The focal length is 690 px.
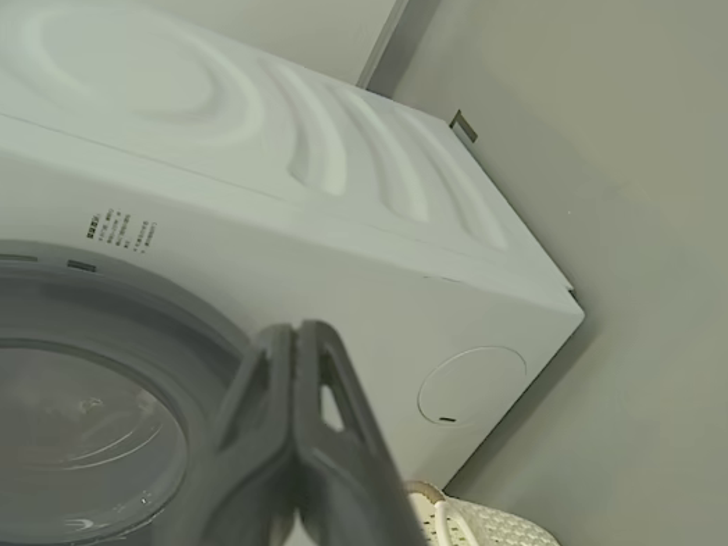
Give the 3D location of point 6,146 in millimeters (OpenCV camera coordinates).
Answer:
(-223, -78, 409)

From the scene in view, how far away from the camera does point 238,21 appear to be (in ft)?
3.319

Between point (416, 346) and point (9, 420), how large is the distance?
1.069 feet

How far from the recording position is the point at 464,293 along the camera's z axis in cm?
53.1

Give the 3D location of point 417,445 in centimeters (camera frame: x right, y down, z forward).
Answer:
(4.7, 15.6, 63.3)

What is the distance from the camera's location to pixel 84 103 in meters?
0.472

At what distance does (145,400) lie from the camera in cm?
52.1

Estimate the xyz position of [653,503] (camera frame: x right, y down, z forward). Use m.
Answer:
(0.206, 0.165, 0.515)

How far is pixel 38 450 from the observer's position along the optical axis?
54.6 centimetres

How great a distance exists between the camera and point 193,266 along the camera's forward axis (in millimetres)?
475

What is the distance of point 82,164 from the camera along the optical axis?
0.426 m

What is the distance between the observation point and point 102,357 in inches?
18.95

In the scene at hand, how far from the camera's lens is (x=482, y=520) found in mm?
533
